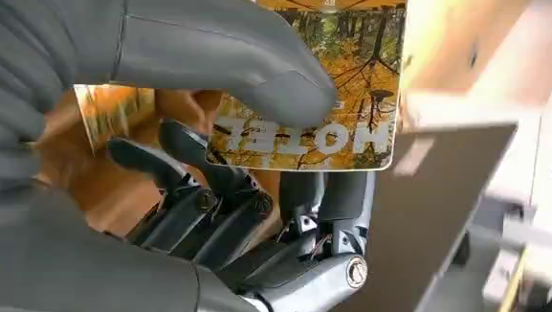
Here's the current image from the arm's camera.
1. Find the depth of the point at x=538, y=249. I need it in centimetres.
Around 267.8 cm
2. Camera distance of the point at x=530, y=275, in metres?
Around 2.634 m
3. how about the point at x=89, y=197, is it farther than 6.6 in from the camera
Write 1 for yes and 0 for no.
1
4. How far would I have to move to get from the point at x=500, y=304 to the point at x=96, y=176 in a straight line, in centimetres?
Around 277.0 cm
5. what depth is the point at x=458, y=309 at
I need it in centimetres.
Around 249.4 cm
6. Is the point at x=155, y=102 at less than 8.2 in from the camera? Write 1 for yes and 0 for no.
0
